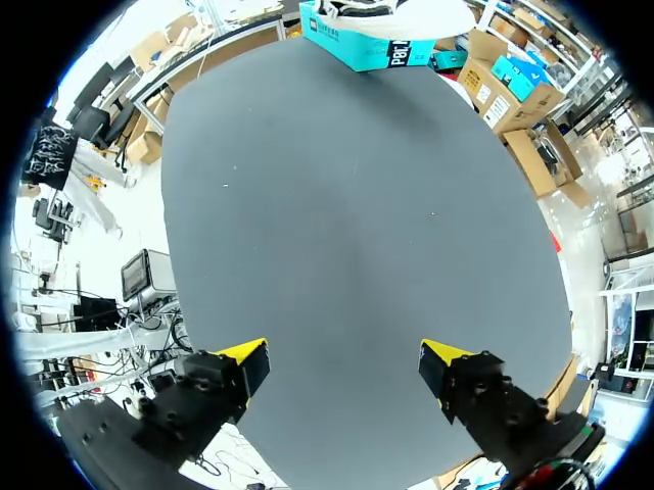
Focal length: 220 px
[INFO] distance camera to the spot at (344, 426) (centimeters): 24
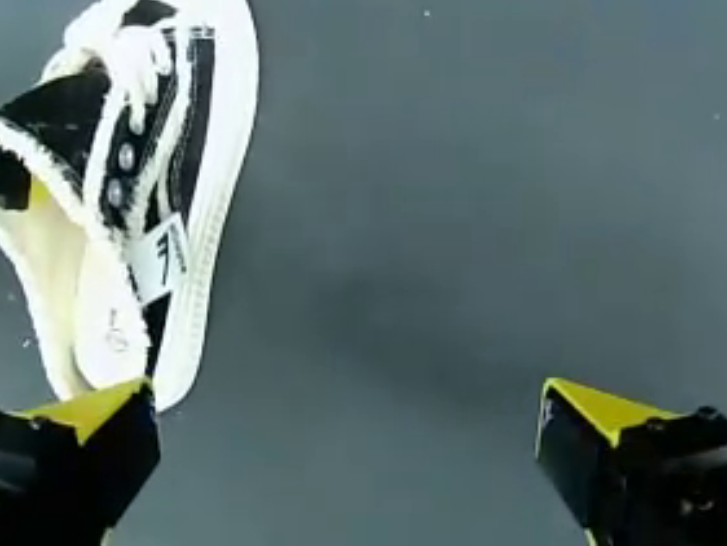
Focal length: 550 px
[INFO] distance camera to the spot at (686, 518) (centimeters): 6
